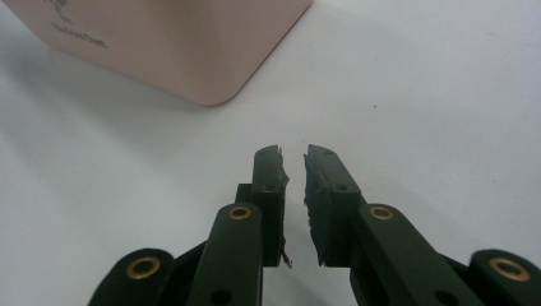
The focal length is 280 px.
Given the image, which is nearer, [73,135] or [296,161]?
[296,161]

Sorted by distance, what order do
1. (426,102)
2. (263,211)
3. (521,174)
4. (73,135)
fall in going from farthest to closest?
1. (73,135)
2. (426,102)
3. (521,174)
4. (263,211)

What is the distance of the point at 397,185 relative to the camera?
134 mm

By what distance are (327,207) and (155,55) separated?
13.1 cm

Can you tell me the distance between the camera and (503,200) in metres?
0.124

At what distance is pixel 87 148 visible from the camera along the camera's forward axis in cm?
17.6

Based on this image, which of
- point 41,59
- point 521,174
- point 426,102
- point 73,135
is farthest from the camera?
point 41,59

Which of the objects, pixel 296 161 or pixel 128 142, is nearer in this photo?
pixel 296 161

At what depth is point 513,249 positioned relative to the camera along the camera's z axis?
11.3 cm

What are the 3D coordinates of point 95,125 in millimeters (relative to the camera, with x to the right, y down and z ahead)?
(-118, -18, 186)

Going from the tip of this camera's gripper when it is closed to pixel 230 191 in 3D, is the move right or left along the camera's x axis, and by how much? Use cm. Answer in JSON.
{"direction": "left", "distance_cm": 3.0}

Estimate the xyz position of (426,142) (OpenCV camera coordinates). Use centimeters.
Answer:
(8.2, -0.5, 14.4)

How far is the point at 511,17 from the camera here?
0.608 ft

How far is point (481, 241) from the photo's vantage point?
0.382ft

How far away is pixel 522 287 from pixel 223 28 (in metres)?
0.146

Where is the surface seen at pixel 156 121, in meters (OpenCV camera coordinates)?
(-0.074, -0.020, 0.179)

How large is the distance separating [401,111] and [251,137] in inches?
3.40

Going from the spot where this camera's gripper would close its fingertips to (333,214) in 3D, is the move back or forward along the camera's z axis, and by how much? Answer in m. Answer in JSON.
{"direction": "back", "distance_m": 0.037}

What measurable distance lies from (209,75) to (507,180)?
15.8 cm

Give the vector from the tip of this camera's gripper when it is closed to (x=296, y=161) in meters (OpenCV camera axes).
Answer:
(0.005, -0.002, 0.037)

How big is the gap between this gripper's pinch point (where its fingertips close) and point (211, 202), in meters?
0.054

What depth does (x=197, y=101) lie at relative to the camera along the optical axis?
0.177 meters

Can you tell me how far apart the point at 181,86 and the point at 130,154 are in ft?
0.171

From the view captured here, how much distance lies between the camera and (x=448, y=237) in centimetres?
11.9

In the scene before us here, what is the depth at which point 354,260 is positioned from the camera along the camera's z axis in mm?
75

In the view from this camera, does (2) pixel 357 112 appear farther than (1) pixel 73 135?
No
